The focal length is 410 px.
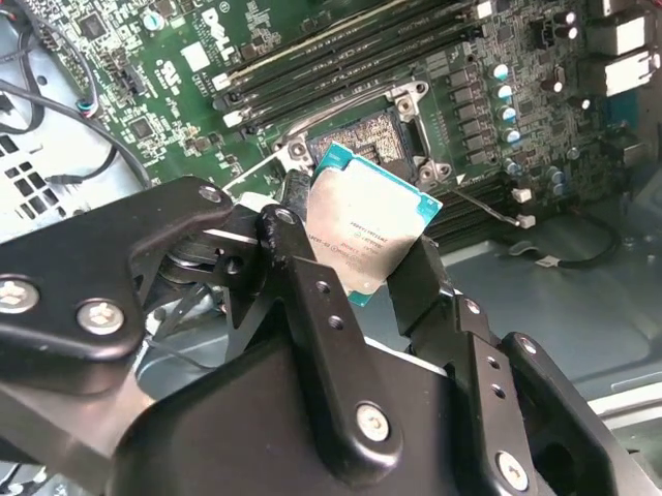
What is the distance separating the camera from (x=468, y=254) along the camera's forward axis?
11.86 inches

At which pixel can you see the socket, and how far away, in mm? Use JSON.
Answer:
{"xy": [362, 140], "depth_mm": 260}

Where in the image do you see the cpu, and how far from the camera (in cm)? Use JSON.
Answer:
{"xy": [372, 233], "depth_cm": 14.1}

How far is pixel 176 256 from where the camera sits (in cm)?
10.2

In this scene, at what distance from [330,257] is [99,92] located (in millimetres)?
200

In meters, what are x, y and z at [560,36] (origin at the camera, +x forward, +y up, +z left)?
(0.230, 0.119, -0.131)

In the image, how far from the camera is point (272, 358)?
7.3 cm

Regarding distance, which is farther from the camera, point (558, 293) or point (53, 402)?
point (558, 293)

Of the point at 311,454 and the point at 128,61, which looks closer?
the point at 311,454

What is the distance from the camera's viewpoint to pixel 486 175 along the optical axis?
276 mm

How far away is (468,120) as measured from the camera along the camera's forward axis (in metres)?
0.26

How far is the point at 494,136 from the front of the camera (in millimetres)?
263

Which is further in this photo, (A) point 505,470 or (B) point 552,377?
(B) point 552,377

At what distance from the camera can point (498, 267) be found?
279mm

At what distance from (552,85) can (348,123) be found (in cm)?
12.4

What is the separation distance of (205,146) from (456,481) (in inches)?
9.57

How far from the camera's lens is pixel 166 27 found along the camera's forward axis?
0.756 feet

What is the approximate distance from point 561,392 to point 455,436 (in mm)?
39

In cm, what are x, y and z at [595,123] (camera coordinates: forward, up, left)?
(26.0, 7.9, -17.1)
